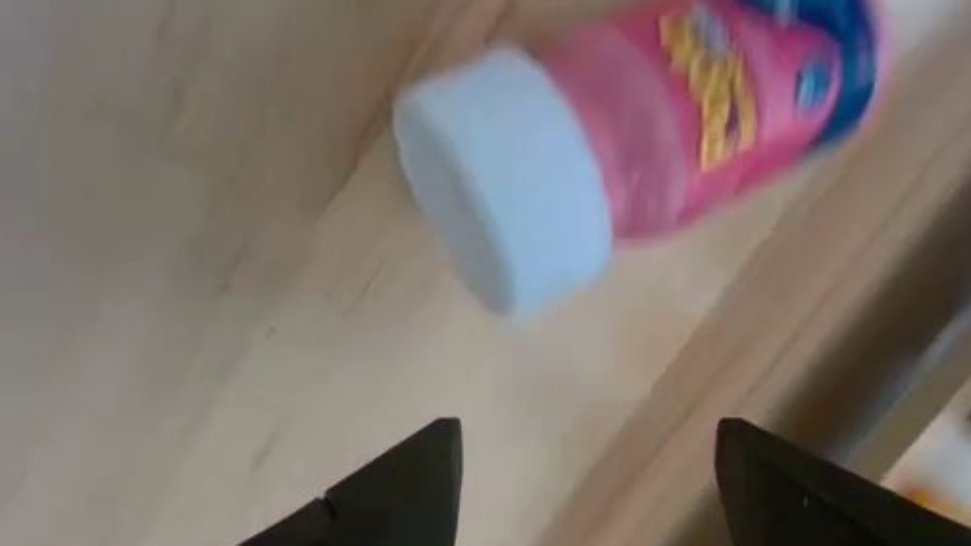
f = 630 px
Getting the TCP in line with the pink bottle at x=668, y=102 takes 0.007 metres right and 0.055 metres up.
Relative to the camera, the pink bottle at x=668, y=102 sits at a depth of 0.085 metres.
